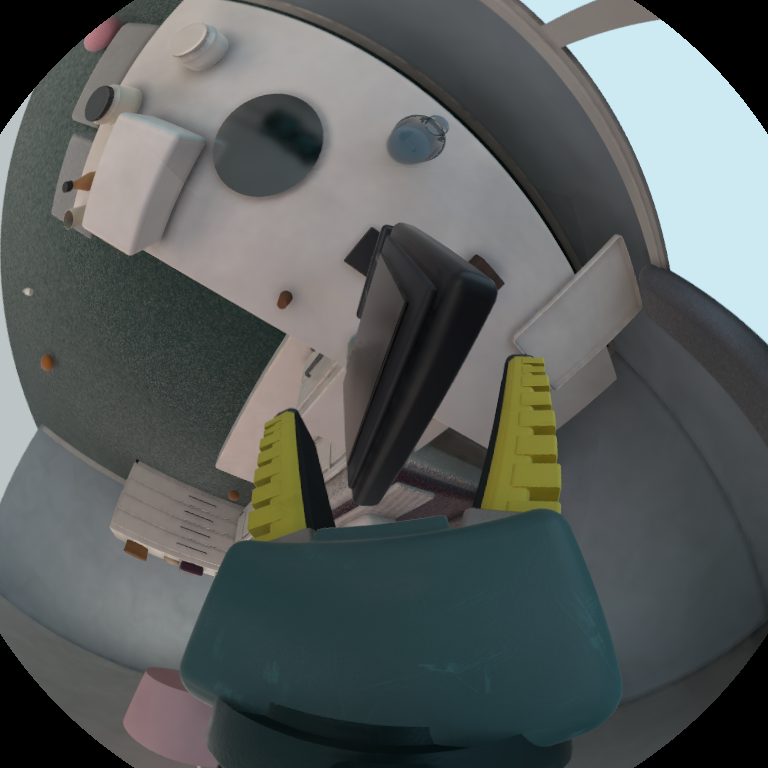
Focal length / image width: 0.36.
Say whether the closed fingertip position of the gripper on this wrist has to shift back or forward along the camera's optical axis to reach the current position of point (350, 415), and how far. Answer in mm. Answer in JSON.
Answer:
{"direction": "forward", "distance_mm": 144}

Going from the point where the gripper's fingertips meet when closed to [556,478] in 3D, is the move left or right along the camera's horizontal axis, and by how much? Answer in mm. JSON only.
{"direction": "right", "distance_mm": 33}

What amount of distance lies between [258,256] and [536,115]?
3.391 feet

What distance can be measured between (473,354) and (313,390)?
62.2 centimetres

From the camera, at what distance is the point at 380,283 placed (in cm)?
23.8

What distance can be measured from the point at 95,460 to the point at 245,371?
353.0cm

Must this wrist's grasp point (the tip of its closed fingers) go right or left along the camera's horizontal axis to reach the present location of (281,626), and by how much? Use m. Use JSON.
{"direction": "left", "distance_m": 0.027}

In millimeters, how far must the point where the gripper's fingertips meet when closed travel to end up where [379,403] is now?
63

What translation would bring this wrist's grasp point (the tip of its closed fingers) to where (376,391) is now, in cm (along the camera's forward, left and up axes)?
(7.4, 1.5, 0.6)

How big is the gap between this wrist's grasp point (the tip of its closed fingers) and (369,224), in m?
0.578

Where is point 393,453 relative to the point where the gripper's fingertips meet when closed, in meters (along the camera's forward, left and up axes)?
(0.071, 0.002, -0.043)

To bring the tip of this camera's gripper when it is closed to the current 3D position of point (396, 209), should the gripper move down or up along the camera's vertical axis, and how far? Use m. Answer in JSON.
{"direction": "up", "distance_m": 0.415}

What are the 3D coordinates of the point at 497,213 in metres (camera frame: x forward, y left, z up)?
(0.562, -0.286, 0.429)

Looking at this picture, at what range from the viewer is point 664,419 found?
126.4cm

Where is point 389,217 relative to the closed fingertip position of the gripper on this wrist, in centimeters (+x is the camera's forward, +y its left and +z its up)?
(42.3, -0.3, 39.9)

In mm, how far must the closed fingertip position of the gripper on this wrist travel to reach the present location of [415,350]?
42

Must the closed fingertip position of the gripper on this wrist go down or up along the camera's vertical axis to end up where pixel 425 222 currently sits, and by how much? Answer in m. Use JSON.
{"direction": "up", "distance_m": 0.397}

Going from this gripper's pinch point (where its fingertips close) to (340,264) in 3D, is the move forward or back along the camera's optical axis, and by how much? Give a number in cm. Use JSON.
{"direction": "forward", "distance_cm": 48.8}

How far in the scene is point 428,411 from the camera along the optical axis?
7.25 inches

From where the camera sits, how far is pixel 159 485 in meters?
2.344
